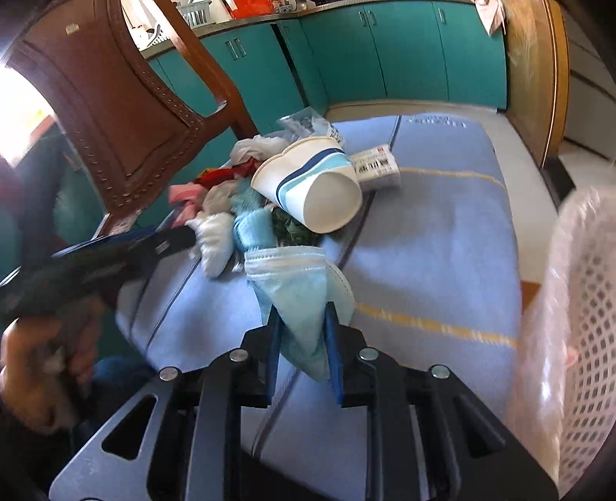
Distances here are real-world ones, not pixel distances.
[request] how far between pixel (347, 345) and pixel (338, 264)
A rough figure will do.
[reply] About 10 cm.
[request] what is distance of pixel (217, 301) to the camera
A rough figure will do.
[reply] It's about 20 cm away.
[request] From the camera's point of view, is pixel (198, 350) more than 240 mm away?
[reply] Nope.
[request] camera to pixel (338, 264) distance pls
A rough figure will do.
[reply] Close to 18 cm.
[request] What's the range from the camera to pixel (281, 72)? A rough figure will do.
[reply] It's 96 cm away.
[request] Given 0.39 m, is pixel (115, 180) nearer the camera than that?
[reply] Yep.
